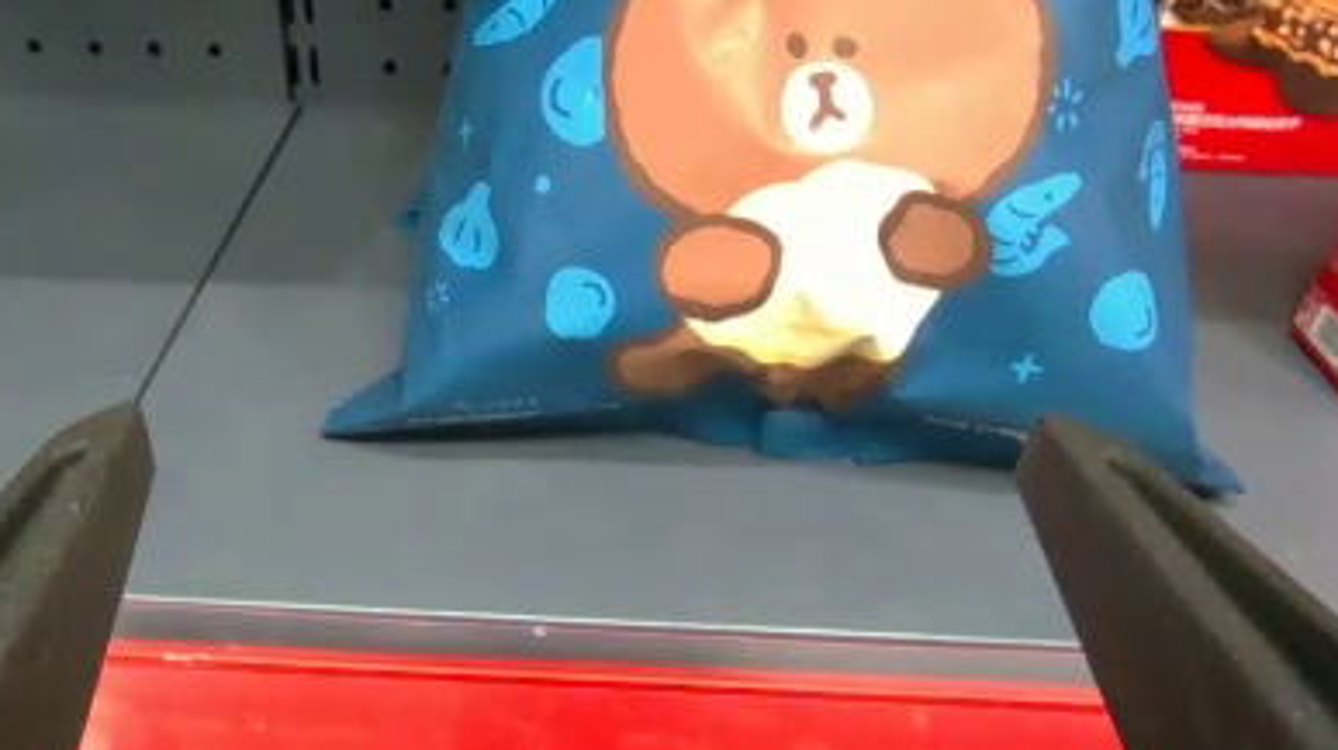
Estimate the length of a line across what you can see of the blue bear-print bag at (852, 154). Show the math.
Physical size ≈ 16.3 cm
Endpoints: (441, 129), (1176, 175)
Size in pixels = √((1176 − 441)² + (175 − 129)²) = 736 px
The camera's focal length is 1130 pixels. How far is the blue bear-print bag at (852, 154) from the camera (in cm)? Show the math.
Distance from the camera = focal length × physical size ÷ size in pixels = 1130 × 16.3 ÷ 736 = 25.0 cm
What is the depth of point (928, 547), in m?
0.251
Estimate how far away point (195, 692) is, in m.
0.233
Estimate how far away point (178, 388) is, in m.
0.302
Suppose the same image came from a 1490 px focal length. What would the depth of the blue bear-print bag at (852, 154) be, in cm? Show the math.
Distance from the camera = focal length × physical size ÷ size in pixels = 1490 × 16.3 ÷ 736 = 33.0 cm
